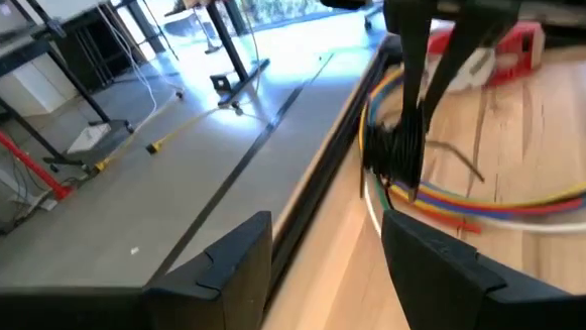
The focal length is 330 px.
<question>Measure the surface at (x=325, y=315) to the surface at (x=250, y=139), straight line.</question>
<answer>approx. 196 centimetres</answer>
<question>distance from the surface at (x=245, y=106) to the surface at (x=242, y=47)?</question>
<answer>approx. 120 centimetres</answer>
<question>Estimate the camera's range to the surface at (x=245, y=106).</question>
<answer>approx. 260 centimetres</answer>
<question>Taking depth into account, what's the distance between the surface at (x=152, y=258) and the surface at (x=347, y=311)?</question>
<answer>approx. 157 centimetres</answer>
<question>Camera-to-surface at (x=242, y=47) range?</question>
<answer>approx. 349 centimetres</answer>
